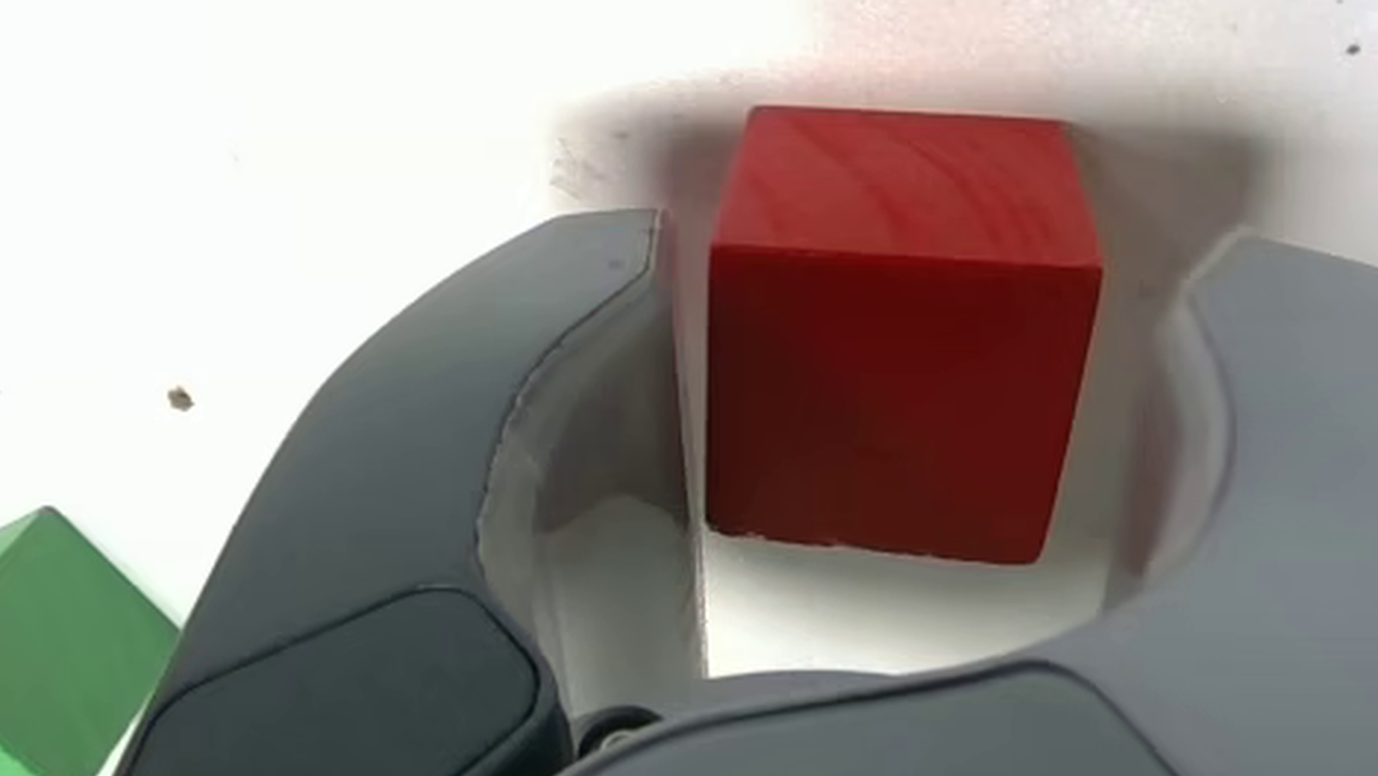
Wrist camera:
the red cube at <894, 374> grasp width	3.9 cm
